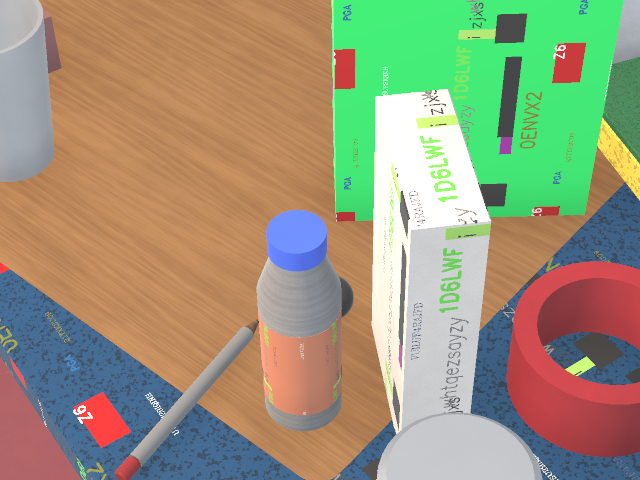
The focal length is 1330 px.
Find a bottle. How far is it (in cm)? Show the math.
Location: (300, 324)
Endpoints: (259, 320), (341, 320)
Apparent size = 341 - 259 = 82 px
Real size ≈ 4.3 cm
Depth = focal length * real size / apparent size = 1330 * 4.3 / 82 = 69.7 cm
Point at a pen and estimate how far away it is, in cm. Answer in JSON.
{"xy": [185, 403], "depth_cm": 74.7}
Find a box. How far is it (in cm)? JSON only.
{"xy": [426, 256], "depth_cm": 61.5}
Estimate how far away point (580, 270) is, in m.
0.759
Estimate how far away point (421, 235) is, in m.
0.604
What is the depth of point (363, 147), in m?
0.808
